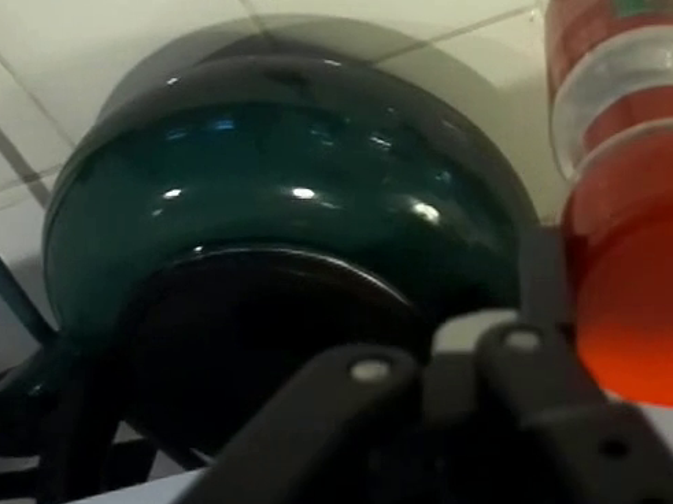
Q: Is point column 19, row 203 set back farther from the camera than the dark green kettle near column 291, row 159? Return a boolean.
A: true
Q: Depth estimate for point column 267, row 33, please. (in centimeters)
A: Around 42.0 centimeters.
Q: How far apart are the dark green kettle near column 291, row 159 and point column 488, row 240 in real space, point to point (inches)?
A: Roughly 3.3 inches in a straight line.
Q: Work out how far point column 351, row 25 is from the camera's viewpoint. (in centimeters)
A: Roughly 41.2 centimeters from the viewpoint.
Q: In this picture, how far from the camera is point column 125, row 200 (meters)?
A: Roughly 0.400 meters from the viewpoint.
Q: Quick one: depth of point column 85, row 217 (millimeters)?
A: It's 411 millimeters away.
